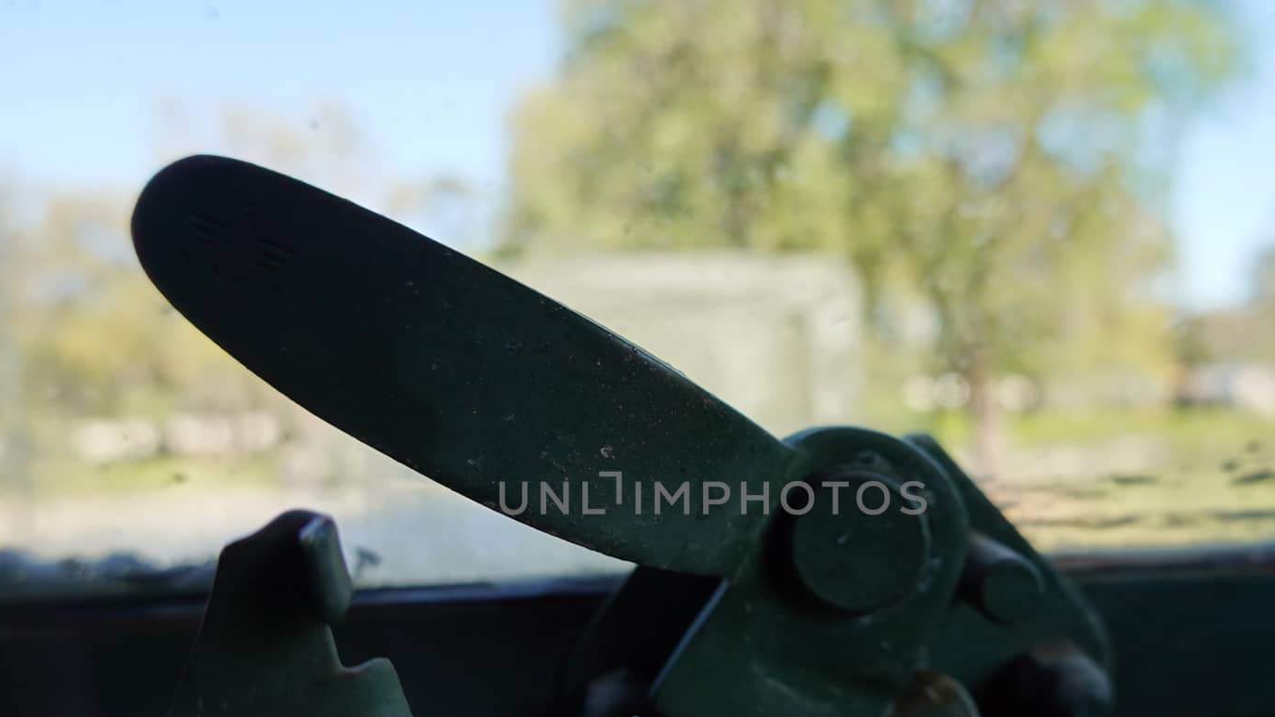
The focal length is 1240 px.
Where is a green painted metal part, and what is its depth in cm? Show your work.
Pixel: (607, 432)
Endpoints: (147, 194), (1098, 655)
Size in the image = √((1098 − 147)² + (655 − 194)²) = 1057 px
True size ≈ 14.1 cm
Depth = focal length × true size ÷ size in the image = 1240 × 14.1 ÷ 1057 = 16.5 cm
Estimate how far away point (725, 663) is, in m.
0.20
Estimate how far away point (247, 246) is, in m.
0.15
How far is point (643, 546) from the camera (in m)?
0.17
